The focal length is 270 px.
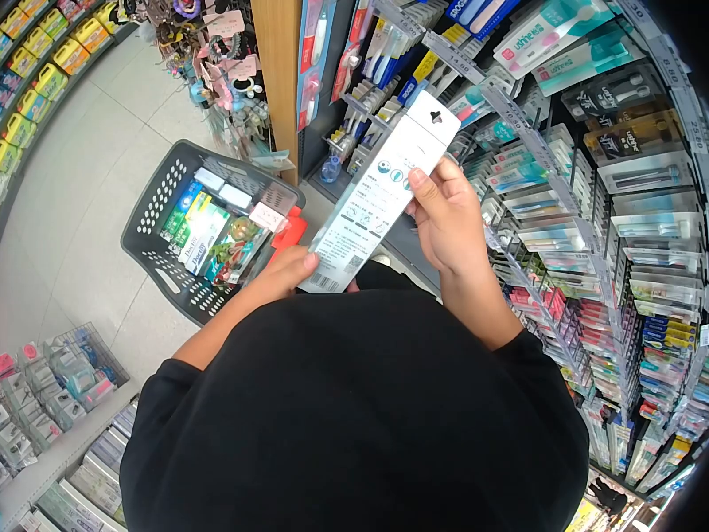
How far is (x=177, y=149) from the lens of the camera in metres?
0.619

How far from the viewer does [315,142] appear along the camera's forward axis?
0.841m

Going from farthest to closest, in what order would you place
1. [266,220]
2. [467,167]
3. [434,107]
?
[266,220] > [467,167] > [434,107]

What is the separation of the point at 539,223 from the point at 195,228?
3.338 feet

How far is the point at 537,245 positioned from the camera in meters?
0.581

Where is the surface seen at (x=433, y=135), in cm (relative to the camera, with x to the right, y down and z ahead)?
(7.1, -11.3, 21.0)

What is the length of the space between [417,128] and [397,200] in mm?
67

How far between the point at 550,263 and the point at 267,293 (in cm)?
70.6

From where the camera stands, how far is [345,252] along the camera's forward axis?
0.257 m

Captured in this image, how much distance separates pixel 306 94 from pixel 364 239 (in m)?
0.370

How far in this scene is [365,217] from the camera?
241 millimetres

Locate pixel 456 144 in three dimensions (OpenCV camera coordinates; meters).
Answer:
(0.277, -0.320, 0.634)

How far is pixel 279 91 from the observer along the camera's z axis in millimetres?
430

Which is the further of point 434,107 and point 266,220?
point 266,220

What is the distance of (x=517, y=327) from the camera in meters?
0.280

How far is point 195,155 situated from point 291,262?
725 millimetres

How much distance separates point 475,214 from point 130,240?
2.850 feet

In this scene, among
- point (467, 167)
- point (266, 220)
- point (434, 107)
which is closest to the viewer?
point (434, 107)

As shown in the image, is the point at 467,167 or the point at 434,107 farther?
the point at 467,167

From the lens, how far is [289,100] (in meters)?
0.450

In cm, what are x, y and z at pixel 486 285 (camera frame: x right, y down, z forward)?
(13.3, 1.8, 24.8)

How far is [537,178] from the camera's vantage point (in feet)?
1.431
